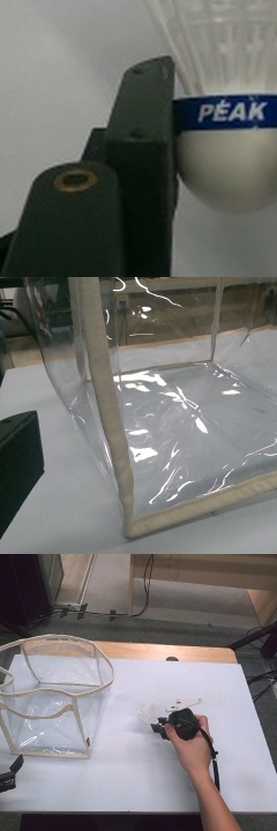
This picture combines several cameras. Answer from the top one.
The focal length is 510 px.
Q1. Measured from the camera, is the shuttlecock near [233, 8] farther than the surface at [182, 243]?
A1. no

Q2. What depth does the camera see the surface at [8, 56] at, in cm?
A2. approximately 16.8 cm

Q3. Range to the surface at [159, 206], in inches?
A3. approximately 3.1 in

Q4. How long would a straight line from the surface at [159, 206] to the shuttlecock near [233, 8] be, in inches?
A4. approximately 1.7 in

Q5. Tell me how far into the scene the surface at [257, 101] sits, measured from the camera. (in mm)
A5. approximately 94 mm

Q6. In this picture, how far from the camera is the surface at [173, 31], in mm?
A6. approximately 102 mm

